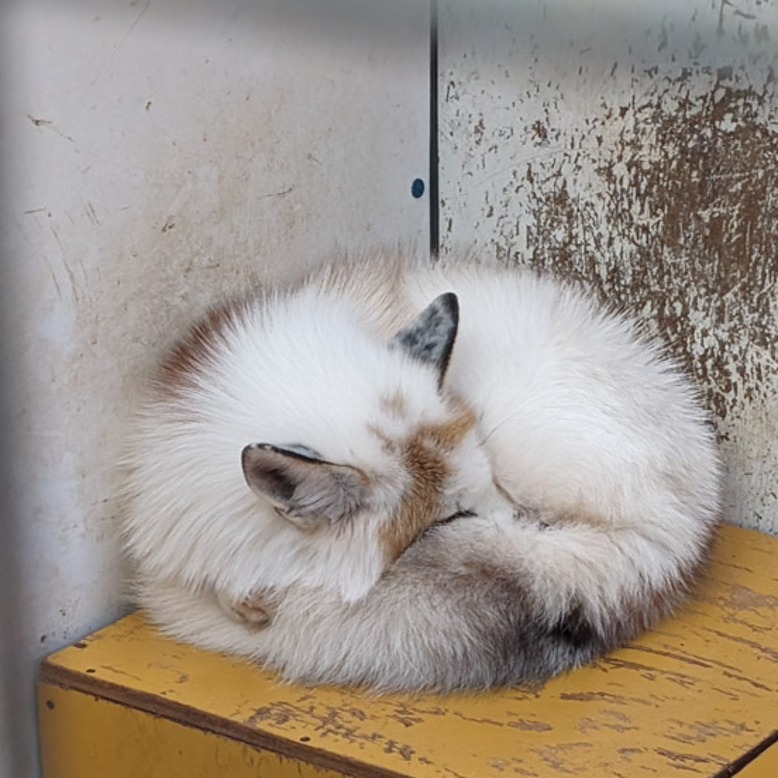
What's the distance from my viewpoint to the sleeping fox at <416, 478>?
~1.26 m

Report the point-to-point distance between the yellow wooden box at <560, 746> and the sleeping fox at <416, 478>.
~0.21 m

Longest visible extent of the sleeping fox at <416, 478>?
~0.43 m

At what distance from the camera does the yellow wooden box at <560, 746> appear?
~1.23 m

